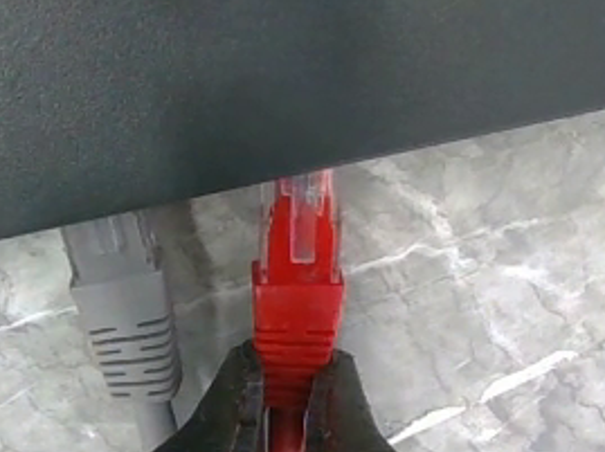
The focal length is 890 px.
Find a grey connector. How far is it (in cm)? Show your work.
Pixel: (118, 277)
Opposite edges: (88, 341), (173, 321)
Size in the image = √((173 - 88)² + (341 - 321)²) = 87 px
Actual size ≈ 1.3 cm
Distance from the camera = focal length × actual size / size in the image = 890 × 1.3 / 87 = 13.3 cm
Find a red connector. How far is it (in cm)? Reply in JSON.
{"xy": [298, 288], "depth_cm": 12.9}
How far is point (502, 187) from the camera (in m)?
0.145
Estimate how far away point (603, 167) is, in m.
0.146
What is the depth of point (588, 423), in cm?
16.6
